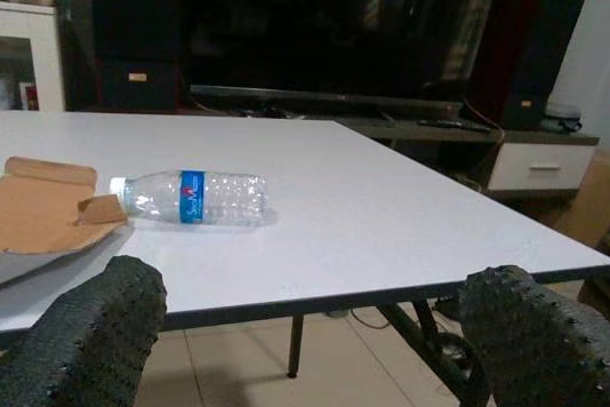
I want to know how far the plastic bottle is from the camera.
It's about 18.0 in away.
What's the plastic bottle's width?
2.0 in
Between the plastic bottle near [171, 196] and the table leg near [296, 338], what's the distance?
Roughly 33.3 in.
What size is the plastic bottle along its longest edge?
About 5.8 in, I think.
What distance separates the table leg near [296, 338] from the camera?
48.6 in.
